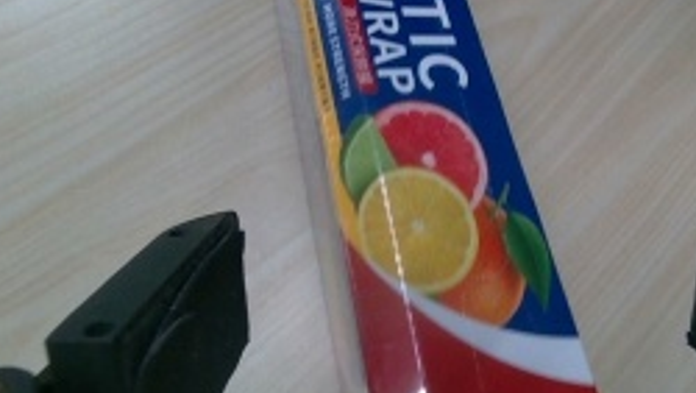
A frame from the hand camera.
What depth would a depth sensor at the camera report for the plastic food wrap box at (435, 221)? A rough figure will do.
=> That's 14 cm.
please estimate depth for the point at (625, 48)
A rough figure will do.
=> Around 24 cm.
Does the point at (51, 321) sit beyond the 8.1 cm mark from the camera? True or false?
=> True.
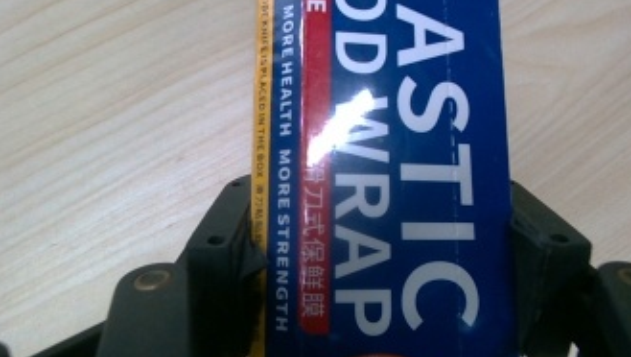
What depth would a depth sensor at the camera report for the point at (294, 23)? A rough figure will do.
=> That's 9 cm.
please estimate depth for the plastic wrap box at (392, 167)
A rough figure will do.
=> Around 8 cm.
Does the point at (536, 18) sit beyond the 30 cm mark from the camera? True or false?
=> False.
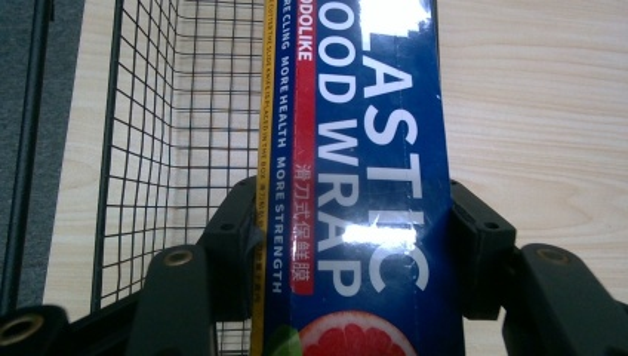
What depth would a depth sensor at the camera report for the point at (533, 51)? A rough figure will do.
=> That's 25 cm.
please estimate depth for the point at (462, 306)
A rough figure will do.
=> Around 8 cm.
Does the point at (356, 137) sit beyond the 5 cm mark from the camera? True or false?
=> True.
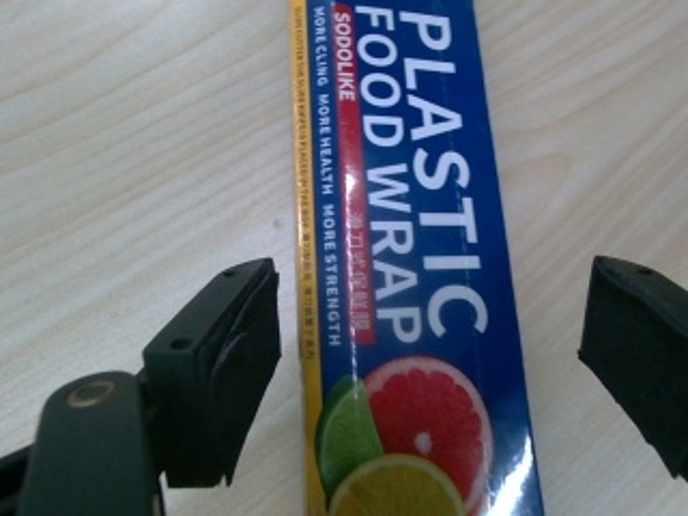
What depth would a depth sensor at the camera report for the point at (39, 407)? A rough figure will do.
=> That's 14 cm.
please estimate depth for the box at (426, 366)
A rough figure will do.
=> Around 10 cm.
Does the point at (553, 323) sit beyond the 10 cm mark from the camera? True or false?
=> True.
